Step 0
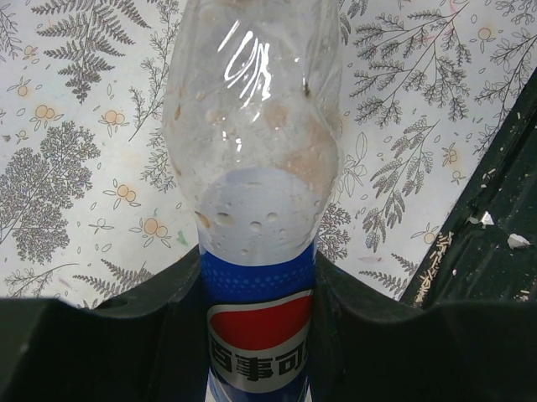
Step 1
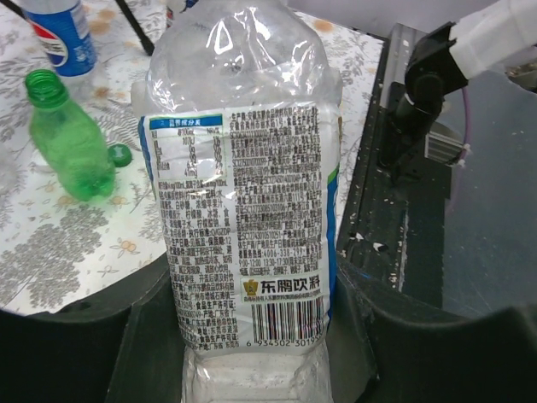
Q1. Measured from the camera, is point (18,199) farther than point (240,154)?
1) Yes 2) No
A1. 1

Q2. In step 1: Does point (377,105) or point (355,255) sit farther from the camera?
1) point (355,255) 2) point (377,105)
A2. 2

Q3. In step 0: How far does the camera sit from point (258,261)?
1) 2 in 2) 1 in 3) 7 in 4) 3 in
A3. 4

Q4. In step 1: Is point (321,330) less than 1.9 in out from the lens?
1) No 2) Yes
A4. 1

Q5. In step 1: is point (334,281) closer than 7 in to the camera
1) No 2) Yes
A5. 2

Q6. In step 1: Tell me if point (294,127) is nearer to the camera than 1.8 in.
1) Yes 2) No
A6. 2

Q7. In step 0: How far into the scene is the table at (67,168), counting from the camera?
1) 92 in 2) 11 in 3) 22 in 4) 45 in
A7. 2

